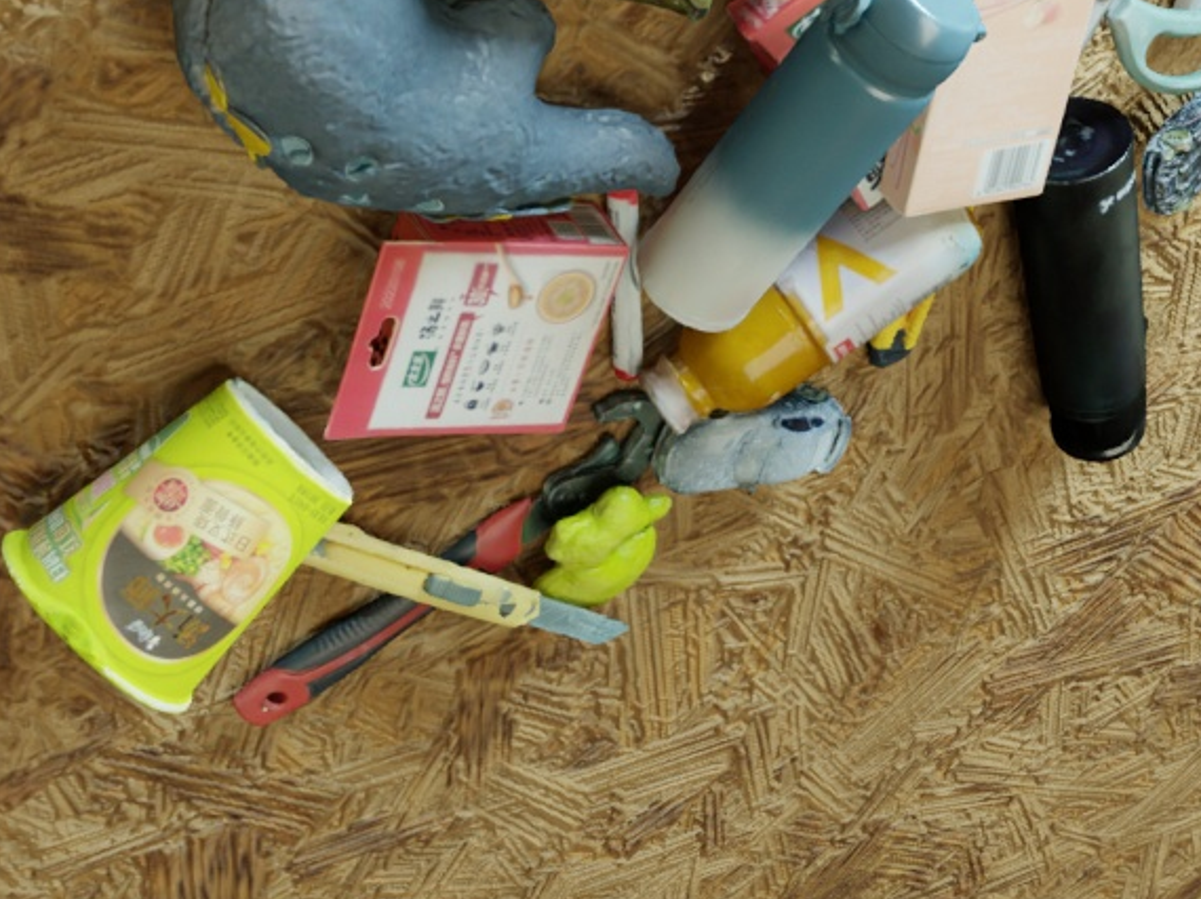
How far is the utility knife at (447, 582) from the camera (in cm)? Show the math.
Opposite edges: (317, 542), (613, 640)
True size across the line of sight ≈ 16.3 cm
Size in pixels = √((613 − 317)² + (640 − 542)²) = 312 px
Focal length ≈ 1930 px
Depth = focal length × true size ÷ size in pixels = 1930 × 16.3 ÷ 312 = 100.8 cm
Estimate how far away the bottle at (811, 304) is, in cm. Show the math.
Opposite edges: (677, 430), (955, 210)
True size across the line of sight ≈ 18.3 cm
Size in pixels = √((955 − 677)² + (430 − 210)²) = 355 px
Depth = focal length × true size ÷ size in pixels = 1930 × 18.3 ÷ 355 = 99.5 cm
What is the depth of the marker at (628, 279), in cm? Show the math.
Opposite edges: (622, 191), (628, 379)
True size across the line of sight ≈ 9.3 cm
Size in pixels = √((628 − 622)² + (379 − 191)²) = 188 px
Depth = focal length × true size ÷ size in pixels = 1930 × 9.3 ÷ 188 = 95.5 cm
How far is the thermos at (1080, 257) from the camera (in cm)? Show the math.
Opposite edges: (1073, 96), (1092, 460)
True size across the line of sight ≈ 21.0 cm
Size in pixels = √((1092 − 1073)² + (460 − 96)²) = 364 px
Depth = focal length × true size ÷ size in pixels = 1930 × 21.0 ÷ 364 = 111.3 cm
